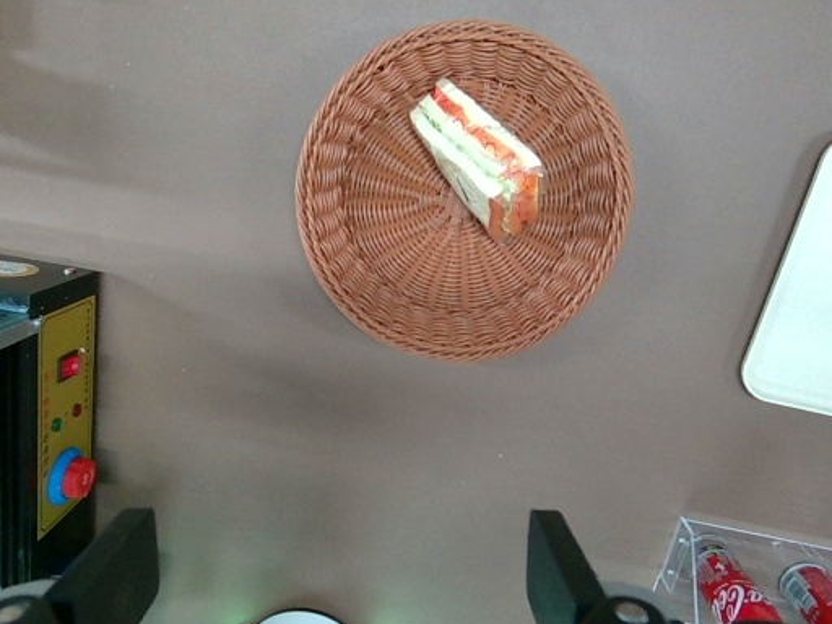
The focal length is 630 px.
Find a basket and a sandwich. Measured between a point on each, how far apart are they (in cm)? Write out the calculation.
Basket: pixel (358, 244), depth ≈ 61.0 cm
Sandwich: pixel (475, 156), depth ≈ 49.6 cm
Difference across the image ≈ 11.3 cm
Depth difference = 61.0 − 49.6 = 11.4 cm
Straight-line distance = √(difference across the image² + depth difference²) = √(11.3² + 11.4²) = 16.1 cm
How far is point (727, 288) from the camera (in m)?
0.610
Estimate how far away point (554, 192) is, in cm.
58.7
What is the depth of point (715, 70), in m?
0.562
